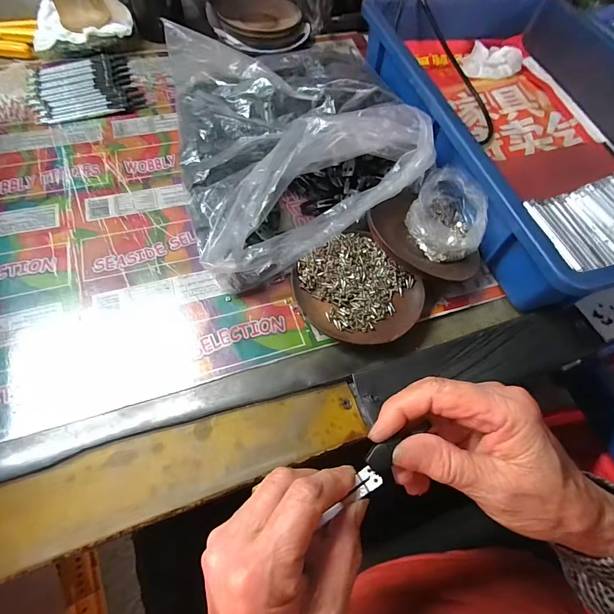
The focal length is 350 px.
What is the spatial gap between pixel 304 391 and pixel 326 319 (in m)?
0.062

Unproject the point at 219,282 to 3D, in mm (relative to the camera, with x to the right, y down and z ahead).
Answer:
(-79, -22, 319)

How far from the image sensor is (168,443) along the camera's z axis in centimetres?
25.6

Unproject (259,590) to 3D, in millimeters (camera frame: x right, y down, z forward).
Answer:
(-19, 114, 143)

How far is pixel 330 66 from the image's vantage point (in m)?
0.417

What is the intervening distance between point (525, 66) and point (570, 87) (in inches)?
2.76

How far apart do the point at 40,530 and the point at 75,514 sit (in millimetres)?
21

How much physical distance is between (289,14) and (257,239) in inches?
16.31

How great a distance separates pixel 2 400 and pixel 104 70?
0.393m

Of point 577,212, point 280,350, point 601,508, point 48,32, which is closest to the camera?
point 601,508

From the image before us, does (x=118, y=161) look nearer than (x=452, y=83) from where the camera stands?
Yes

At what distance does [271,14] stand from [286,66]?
0.175 meters

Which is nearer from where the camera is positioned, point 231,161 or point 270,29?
point 231,161

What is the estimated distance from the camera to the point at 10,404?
26.0 centimetres

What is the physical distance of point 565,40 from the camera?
0.483m

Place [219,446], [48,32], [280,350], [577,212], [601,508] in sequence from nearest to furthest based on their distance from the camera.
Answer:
[601,508] < [219,446] < [280,350] < [577,212] < [48,32]

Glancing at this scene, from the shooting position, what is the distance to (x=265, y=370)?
0.281m

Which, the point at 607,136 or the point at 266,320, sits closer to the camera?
the point at 266,320

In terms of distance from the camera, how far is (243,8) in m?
0.512

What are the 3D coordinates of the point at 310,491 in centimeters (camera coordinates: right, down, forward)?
(0.2, 8.8, 16.8)

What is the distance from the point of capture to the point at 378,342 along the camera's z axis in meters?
0.289

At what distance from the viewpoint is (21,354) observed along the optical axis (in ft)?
0.902

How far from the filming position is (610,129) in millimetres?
457
